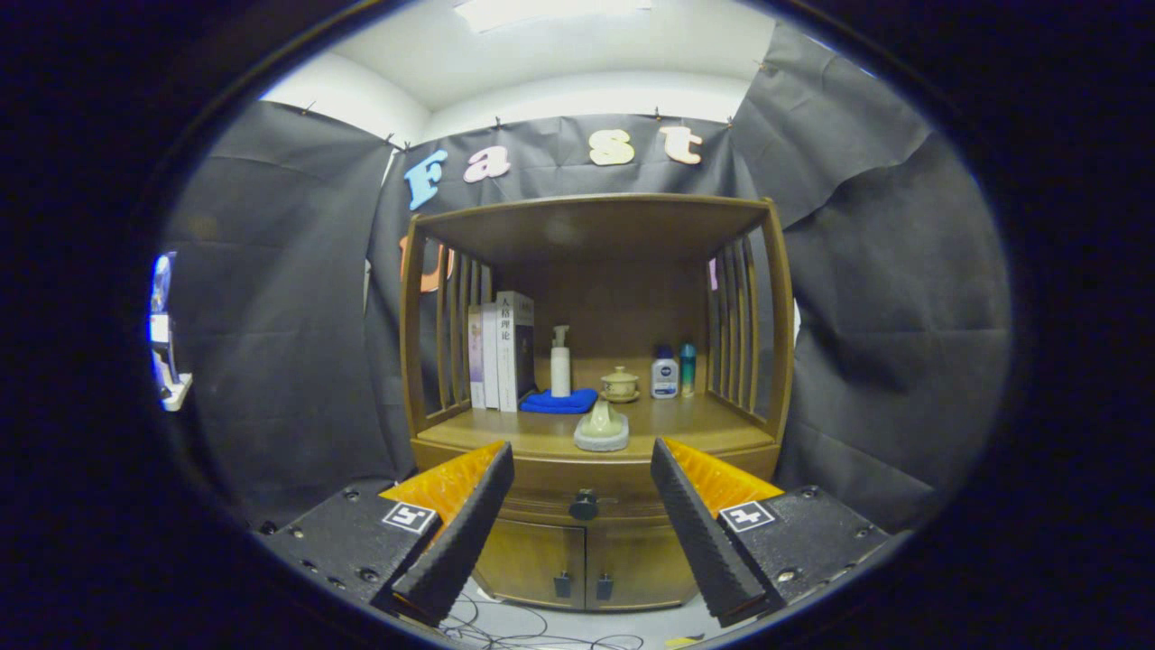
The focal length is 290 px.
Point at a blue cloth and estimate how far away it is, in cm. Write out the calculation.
Pixel: (539, 403)
Edges: (522, 401), (595, 401)
Apparent size = 595 − 522 = 73 px
Physical size ≈ 14.8 cm
Distance from the camera = focal length × physical size / apparent size = 290 × 14.8 / 73 = 58.8 cm
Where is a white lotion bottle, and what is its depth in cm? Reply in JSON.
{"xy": [559, 353], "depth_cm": 66.1}
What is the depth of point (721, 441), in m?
0.35
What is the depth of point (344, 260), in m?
0.82
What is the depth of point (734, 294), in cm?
50.2
